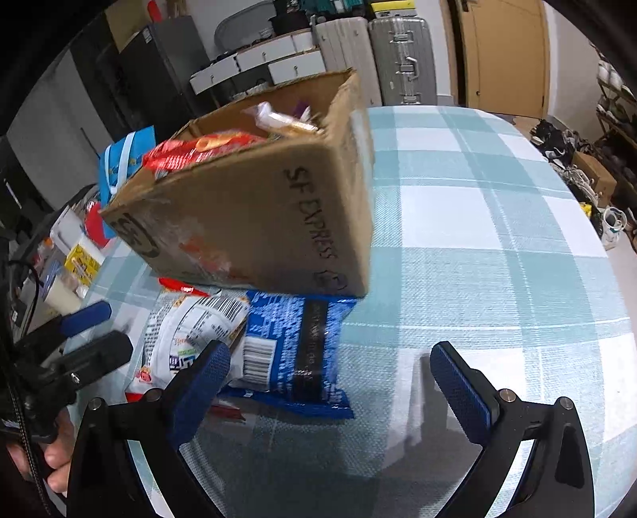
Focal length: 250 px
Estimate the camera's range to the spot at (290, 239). 0.114 m
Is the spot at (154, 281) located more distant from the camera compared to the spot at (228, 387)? Yes
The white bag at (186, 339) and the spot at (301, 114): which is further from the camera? The spot at (301, 114)
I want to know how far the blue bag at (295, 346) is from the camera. 0.112 m
